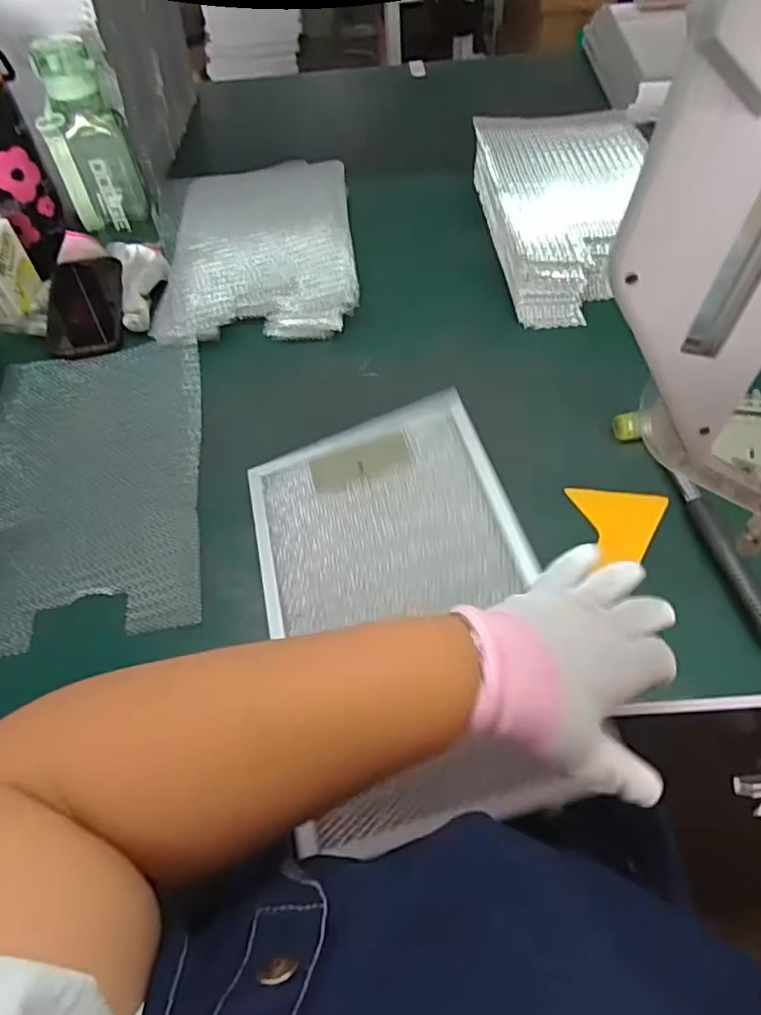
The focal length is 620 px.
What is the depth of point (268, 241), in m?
0.731
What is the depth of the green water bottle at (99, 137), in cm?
73.2
